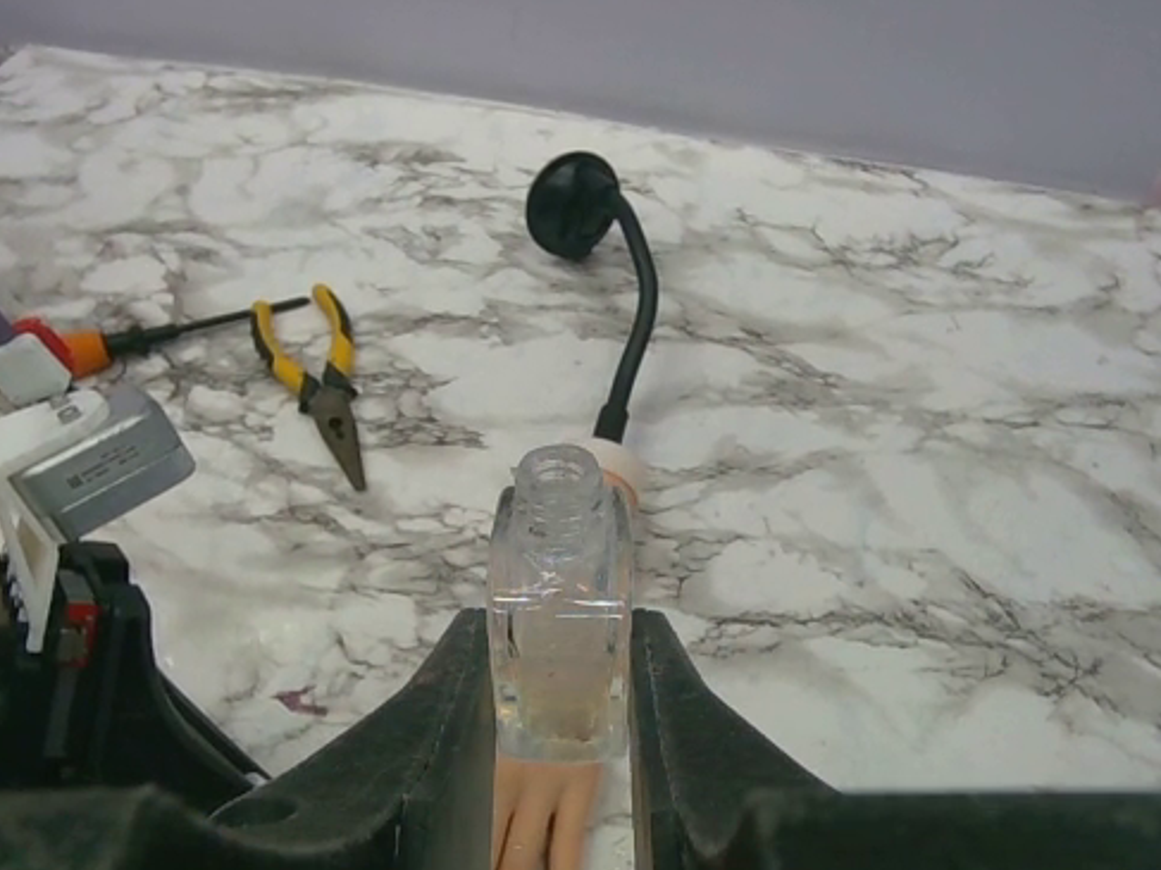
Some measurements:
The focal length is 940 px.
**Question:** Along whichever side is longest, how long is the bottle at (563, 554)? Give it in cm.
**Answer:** It comes to about 4.7 cm.

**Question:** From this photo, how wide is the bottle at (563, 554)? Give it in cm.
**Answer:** The bottle at (563, 554): about 2.0 cm.

